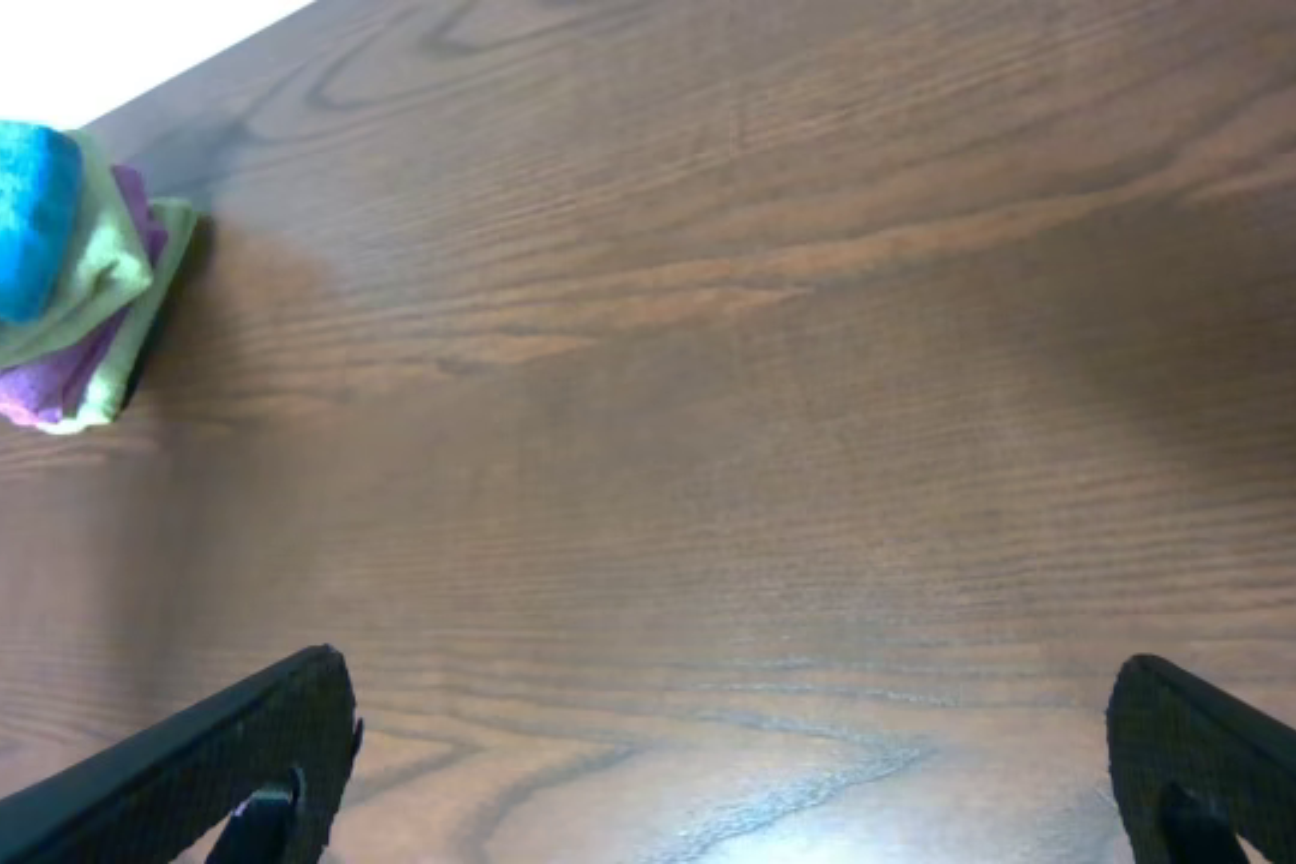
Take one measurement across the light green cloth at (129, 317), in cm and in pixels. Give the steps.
Physical size ≈ 18.1 cm
Edges: (71, 433), (186, 204)
Apparent size = sqrt((186 - 71)^2 + (433 - 204)^2) = 256 px
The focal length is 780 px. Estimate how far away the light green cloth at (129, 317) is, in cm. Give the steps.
Depth = focal length * physical size / apparent size = 780 * 18.1 / 256 = 55.1 cm
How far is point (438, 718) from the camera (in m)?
0.348
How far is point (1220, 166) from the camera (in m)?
0.272
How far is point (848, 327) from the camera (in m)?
0.316
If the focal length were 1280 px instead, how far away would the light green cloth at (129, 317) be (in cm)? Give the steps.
Depth = focal length * physical size / apparent size = 1280 * 18.1 / 256 = 90.5 cm
